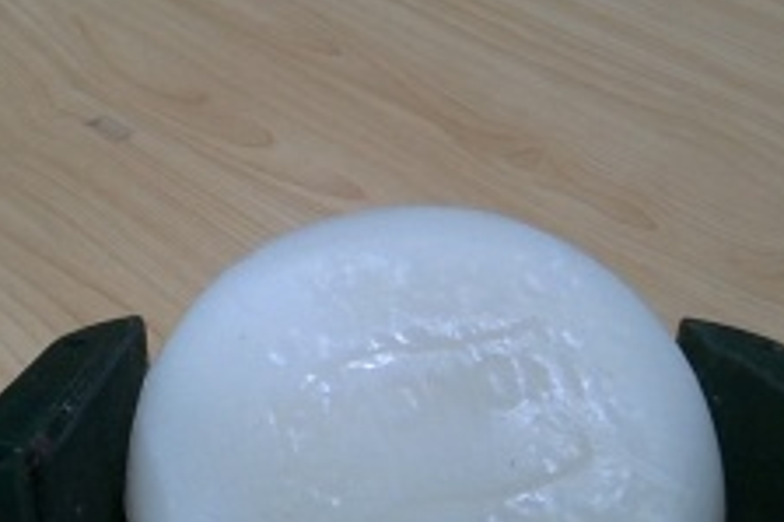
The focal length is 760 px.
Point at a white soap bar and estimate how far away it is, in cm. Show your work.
Location: (425, 506)
Endpoints: (131, 483), (719, 483)
Apparent span = 719 - 131 = 588 px
Actual span ≈ 6.1 cm
Depth = focal length × actual span / apparent span = 760 × 6.1 / 588 = 7.9 cm
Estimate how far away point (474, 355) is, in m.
0.08
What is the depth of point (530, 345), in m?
0.08
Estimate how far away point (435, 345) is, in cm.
8.0
